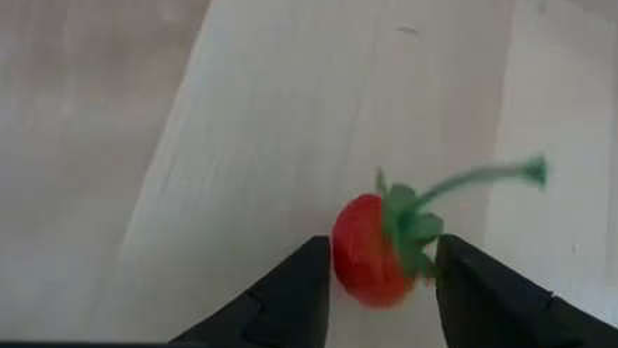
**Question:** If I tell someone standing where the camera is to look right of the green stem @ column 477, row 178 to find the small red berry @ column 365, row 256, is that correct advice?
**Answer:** no

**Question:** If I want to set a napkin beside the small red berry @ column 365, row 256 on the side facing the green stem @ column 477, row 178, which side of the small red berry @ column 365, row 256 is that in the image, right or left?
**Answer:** right

